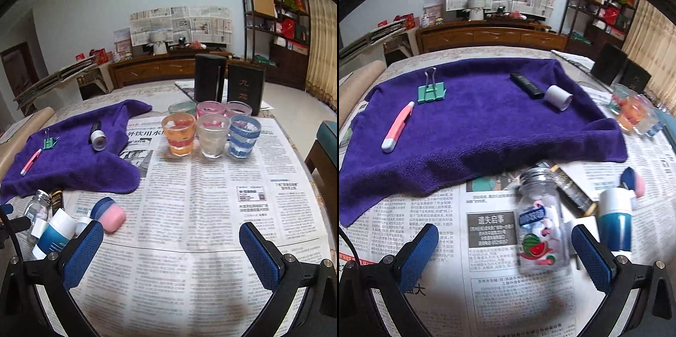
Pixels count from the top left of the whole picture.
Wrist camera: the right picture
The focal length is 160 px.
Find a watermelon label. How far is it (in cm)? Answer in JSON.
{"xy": [541, 220], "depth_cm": 10.5}
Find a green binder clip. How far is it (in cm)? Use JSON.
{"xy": [431, 91], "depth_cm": 19.2}
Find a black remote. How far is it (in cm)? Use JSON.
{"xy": [527, 85], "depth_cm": 21.7}
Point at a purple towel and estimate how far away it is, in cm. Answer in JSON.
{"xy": [482, 124], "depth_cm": 18.1}
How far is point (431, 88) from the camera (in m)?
0.190
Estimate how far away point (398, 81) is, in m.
0.191
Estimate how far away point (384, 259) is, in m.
0.061
